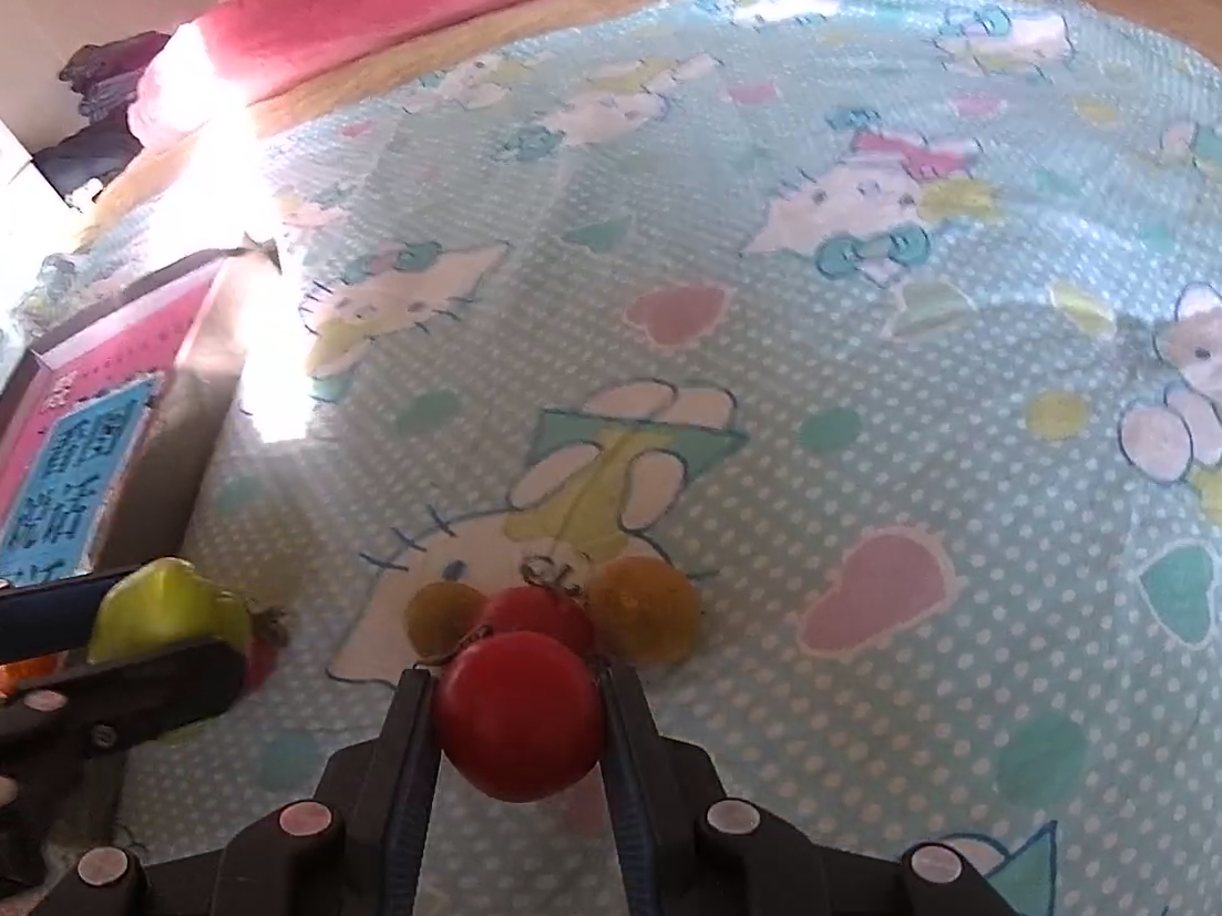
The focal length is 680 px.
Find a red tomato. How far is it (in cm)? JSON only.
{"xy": [520, 710], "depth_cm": 10.2}
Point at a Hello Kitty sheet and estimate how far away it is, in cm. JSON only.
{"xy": [1000, 371], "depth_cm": 15.3}
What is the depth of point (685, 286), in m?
0.220
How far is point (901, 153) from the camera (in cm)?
21.8
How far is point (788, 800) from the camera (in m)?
0.121
